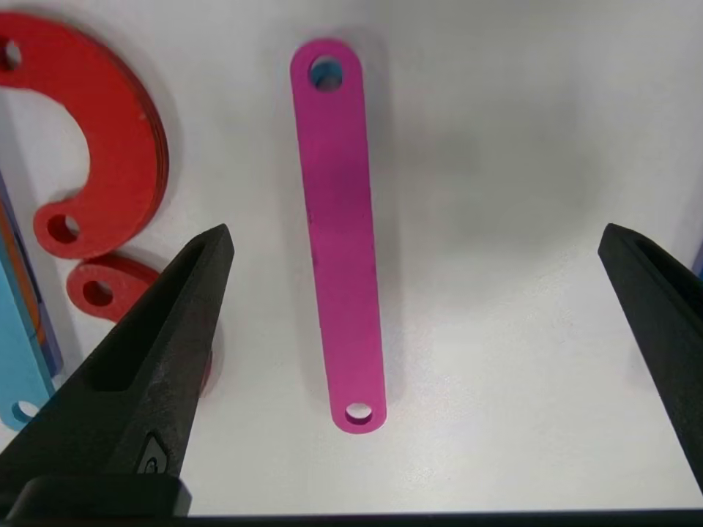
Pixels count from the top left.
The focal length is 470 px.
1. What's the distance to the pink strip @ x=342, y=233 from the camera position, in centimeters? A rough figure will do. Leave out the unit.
14
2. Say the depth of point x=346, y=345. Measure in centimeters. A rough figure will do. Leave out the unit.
16
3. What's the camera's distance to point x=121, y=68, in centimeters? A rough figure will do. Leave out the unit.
14
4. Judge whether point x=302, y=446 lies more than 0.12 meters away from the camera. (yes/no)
Yes
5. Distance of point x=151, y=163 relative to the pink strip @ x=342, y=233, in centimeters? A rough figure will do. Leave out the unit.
6
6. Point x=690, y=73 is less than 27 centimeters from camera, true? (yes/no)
Yes
